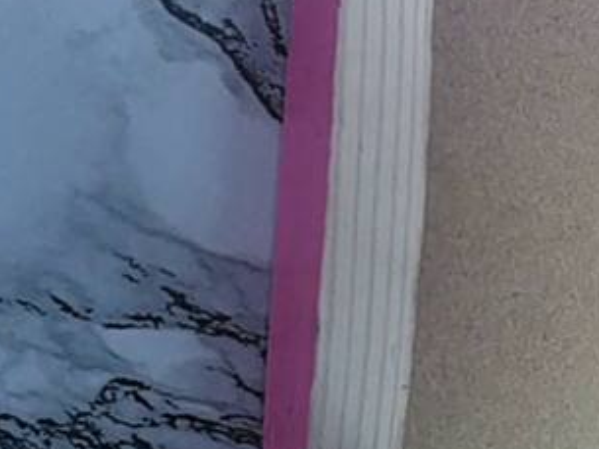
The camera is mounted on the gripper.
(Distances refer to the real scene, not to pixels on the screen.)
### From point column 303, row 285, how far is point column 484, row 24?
0.051 m.

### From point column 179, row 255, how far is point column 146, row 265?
0.005 m.

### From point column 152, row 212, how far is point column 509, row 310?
0.058 m.

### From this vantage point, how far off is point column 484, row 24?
0.101 m.

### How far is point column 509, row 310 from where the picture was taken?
0.103 m.

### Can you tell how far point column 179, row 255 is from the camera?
0.096 m.

